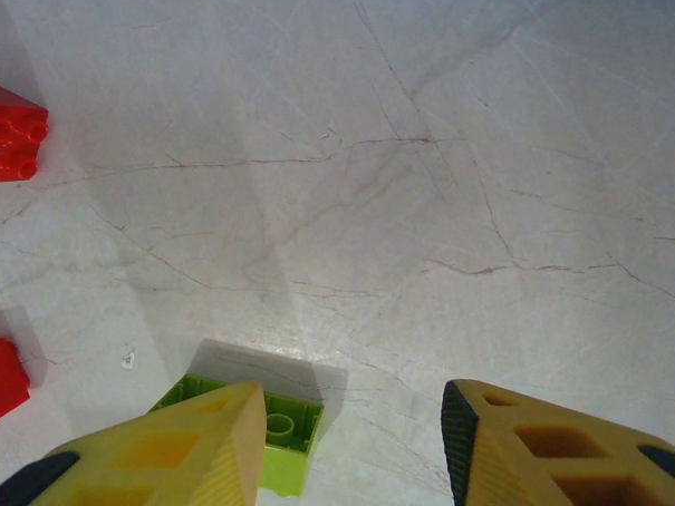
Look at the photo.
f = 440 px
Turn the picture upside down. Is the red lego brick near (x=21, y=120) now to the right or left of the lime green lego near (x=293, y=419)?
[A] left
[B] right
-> [B] right
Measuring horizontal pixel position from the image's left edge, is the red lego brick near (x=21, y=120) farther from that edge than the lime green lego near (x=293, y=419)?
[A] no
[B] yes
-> [A] no
